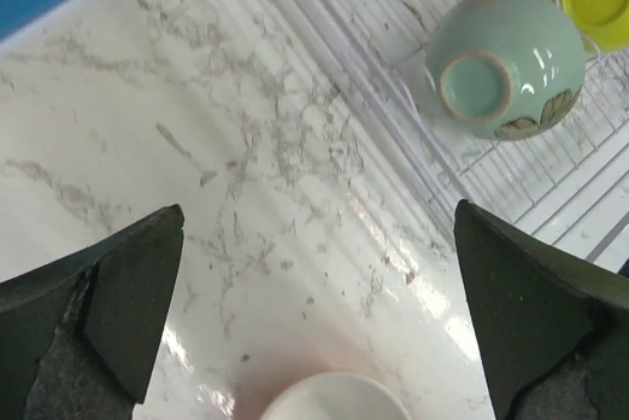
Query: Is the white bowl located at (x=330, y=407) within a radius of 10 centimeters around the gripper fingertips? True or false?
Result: False.
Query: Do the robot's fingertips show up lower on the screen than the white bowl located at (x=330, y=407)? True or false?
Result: False.
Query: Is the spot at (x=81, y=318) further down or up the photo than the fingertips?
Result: Down.
